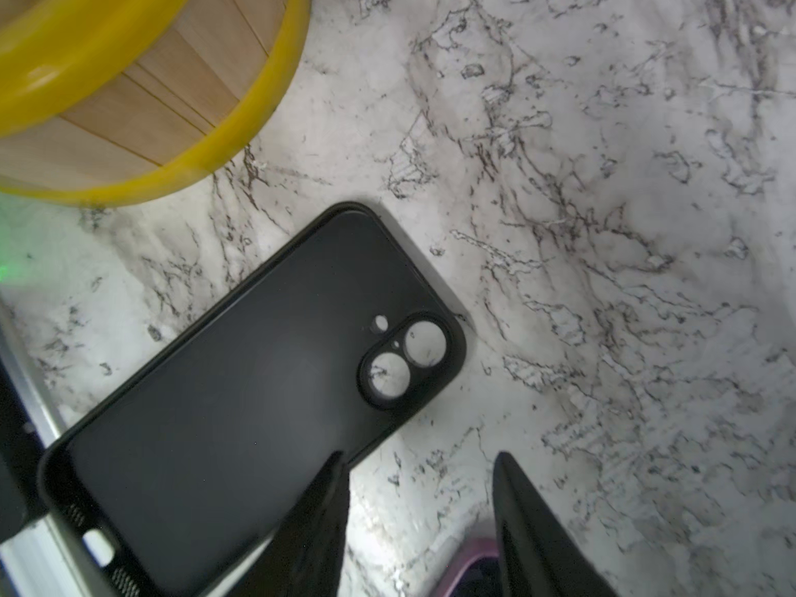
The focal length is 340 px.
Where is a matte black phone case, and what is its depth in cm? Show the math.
Position in the image: (186, 467)
Endpoints: (109, 534), (417, 272)
Span in the image = √((417 - 109)² + (534 - 272)²) = 404 px
Real span ≈ 14.7 cm
Depth = focal length × real span / span in the image = 340 × 14.7 / 404 = 12.4 cm
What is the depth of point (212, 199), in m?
0.134
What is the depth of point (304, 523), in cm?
6.8
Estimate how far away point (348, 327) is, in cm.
13.0
